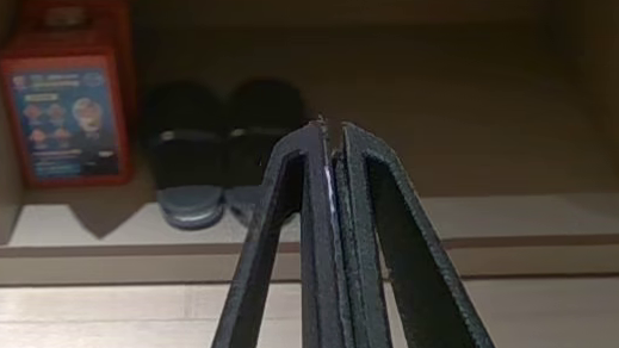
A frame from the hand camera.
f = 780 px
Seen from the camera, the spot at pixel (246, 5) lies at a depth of 50.3 inches.
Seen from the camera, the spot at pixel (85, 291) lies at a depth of 38.0 inches.
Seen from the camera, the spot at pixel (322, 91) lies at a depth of 46.2 inches.
